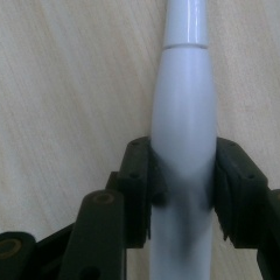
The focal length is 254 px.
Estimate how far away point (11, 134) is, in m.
0.108
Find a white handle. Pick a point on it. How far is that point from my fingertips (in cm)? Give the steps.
Where the fingertips would meet: pixel (176, 159), depth ~ 11.2 cm
White handle: pixel (185, 110), depth ~ 8.0 cm
Ahead = object depth - fingertip depth = 8.0 - 11.2 = -3.2 cm
Right of the fingertips ~ 0.0 cm
Down from the fingertips ~ -1.8 cm
Total distance = sqrt(ahead**2 + right**2 + down**2) = sqrt((-3.2)**2 + 0.0**2 + (-1.8)**2) = 3.7 cm
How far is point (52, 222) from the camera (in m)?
0.117
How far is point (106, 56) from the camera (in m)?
0.101
